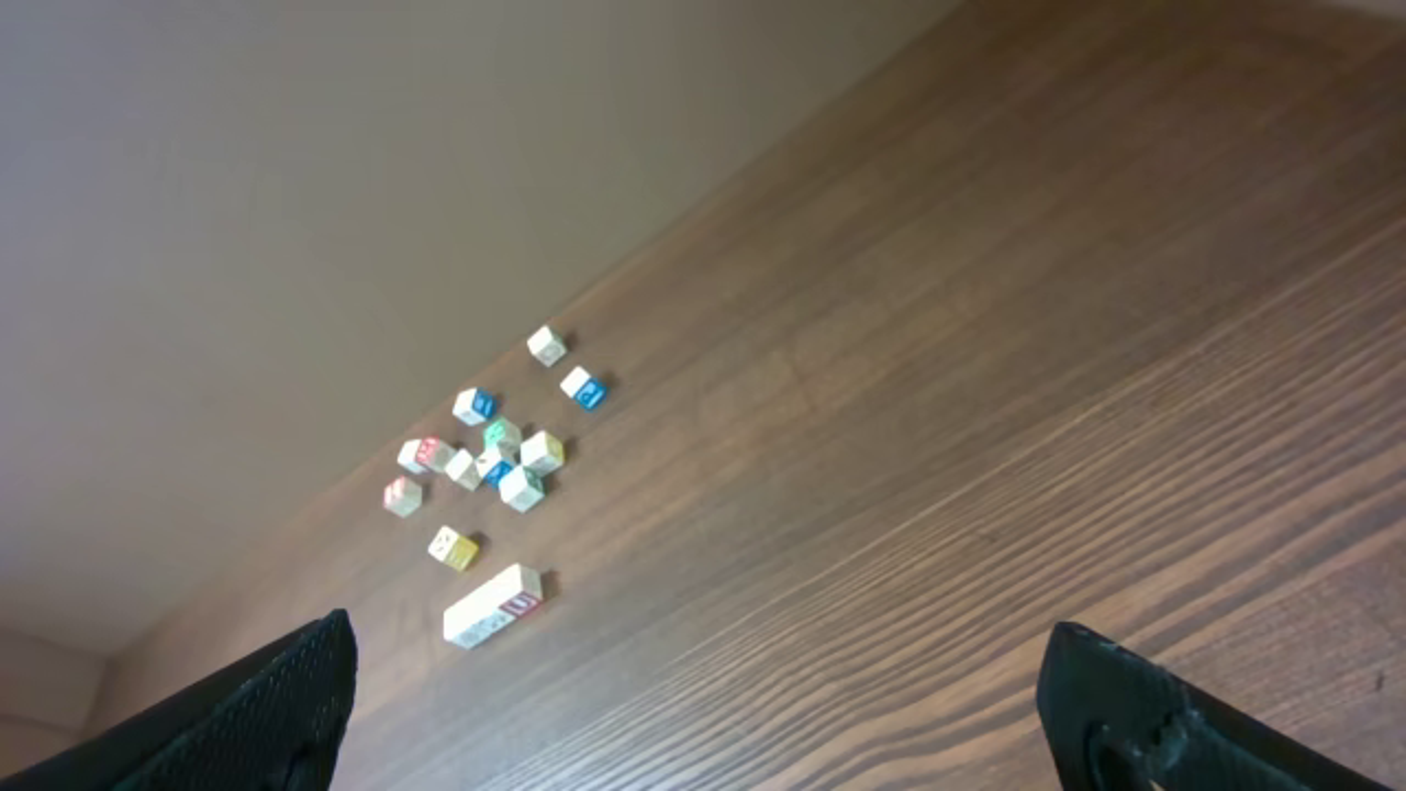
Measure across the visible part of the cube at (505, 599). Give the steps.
Real span ≈ 10.0 cm
Edges: (447, 638), (539, 577)
Apparent span = sqrt((539 - 447)^2 + (638 - 577)^2) = 110 px
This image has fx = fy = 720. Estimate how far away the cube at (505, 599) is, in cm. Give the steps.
Distance from the camera = focal length * real span / apparent span = 720 * 10.0 / 110 = 65.5 cm
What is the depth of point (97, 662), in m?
1.051
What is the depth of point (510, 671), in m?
0.609
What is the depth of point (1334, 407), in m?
0.391
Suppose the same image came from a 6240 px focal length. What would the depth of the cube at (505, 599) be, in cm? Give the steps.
Distance from the camera = focal length * real span / apparent span = 6240 * 10.0 / 110 = 567.3 cm
